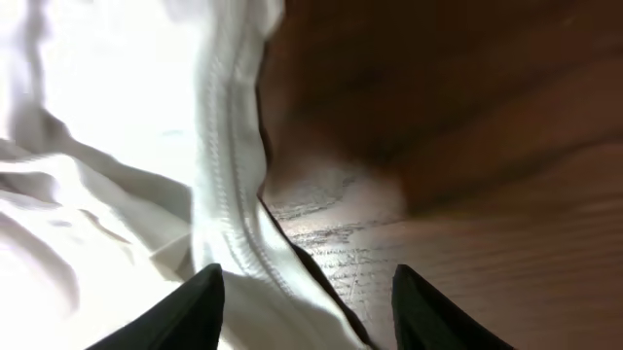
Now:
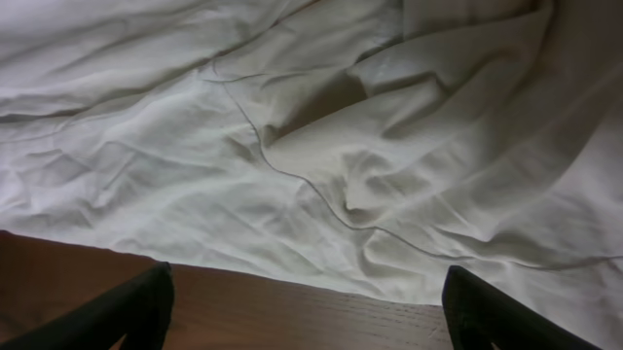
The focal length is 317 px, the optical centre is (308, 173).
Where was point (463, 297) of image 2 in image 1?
on the gripper
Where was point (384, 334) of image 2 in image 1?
out of view
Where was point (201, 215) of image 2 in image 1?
out of view
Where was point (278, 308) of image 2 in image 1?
out of view
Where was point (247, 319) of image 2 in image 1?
out of view
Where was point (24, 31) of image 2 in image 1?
out of view
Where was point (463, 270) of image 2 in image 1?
on the gripper
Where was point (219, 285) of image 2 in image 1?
out of view
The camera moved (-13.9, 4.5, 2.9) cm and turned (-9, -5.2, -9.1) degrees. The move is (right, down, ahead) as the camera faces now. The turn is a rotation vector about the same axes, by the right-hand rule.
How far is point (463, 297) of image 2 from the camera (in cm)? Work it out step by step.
In image 1: it moves with the camera, so can't triangulate
Depth ≈ 8.3 cm
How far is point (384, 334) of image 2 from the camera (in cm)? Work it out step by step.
In image 1: out of view, so can't triangulate
Depth ≈ 19.4 cm
